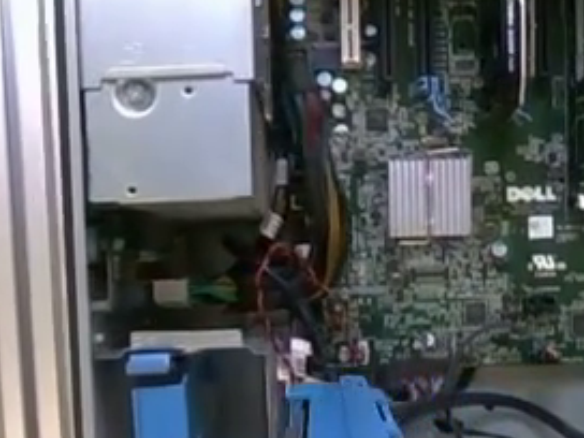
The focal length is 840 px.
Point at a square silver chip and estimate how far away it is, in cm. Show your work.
Position in the image: (432, 183)
Opposite edges: (430, 153), (430, 239)
Span in pixels = 239 - 153 = 86 px
Real span ≈ 4.6 cm
Distance from the camera = focal length * real span / span in pixels = 840 * 4.6 / 86 = 44.9 cm
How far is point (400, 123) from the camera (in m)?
0.457
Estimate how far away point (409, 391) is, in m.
0.468
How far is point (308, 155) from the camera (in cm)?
39.5
